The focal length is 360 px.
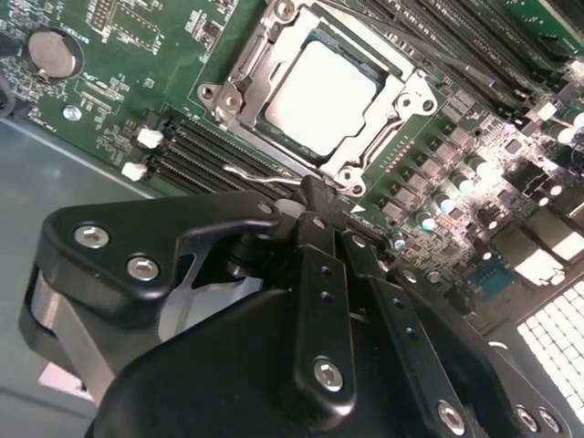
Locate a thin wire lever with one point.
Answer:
(259, 180)

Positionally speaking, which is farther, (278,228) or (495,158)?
(495,158)

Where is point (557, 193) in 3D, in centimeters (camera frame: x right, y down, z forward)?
(14.5, -1.3, 19.3)

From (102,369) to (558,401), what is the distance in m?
0.207

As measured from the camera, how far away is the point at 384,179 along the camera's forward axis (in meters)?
0.202

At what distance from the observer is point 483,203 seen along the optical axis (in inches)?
8.27

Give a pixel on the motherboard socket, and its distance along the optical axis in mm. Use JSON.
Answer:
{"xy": [238, 80], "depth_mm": 170}

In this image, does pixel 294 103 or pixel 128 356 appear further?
pixel 294 103

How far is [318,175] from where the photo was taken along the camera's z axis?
0.198 metres

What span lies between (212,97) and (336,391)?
0.155 metres

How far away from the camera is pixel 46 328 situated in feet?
0.249

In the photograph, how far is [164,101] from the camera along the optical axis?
181 mm

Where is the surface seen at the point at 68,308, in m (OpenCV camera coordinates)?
(-0.042, 0.017, 0.068)

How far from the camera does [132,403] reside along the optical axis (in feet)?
0.169

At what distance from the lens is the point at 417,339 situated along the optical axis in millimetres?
82

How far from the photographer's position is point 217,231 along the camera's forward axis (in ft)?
0.312

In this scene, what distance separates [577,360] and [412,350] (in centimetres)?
15.6

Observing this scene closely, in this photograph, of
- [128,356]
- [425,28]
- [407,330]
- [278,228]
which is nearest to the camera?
[128,356]

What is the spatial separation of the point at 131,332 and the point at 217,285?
3.8 centimetres

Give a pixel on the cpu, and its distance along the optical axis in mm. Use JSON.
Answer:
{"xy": [318, 89], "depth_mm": 170}
